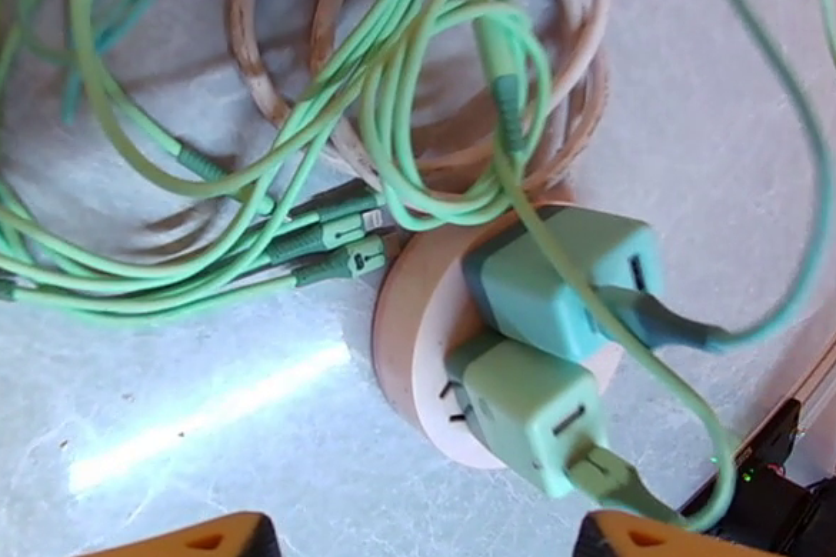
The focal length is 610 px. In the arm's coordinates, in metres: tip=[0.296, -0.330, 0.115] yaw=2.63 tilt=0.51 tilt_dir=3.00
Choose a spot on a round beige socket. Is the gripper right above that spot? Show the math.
Round beige socket: at (410, 339)
Going straight down, the gripper lands at: (256, 303)
Error right in the image ≈ 0.042 m
Error up in the image ≈ -0.013 m
Image right, in the arm's axes = (cos(yaw), sin(yaw)) = (cos(2.63), sin(2.63)) = (-0.872, 0.490)
Image up, in the arm's axes = (-sin(yaw), cos(yaw)) = (-0.490, -0.872)
Move = error right × image right + error up × image up = 0.042 × (-0.872, 0.490) + (-0.013) × (-0.490, -0.872) = (-0.030, 0.032) m
New position = tip + move = (0.296, -0.330) + (-0.030, 0.032) = (0.266, -0.298) m
Length of the move = √((-0.030)² + 0.032²) = 0.044 m
Lined up (within 0.02 m)? 0.044 ≥ 0.02, so no
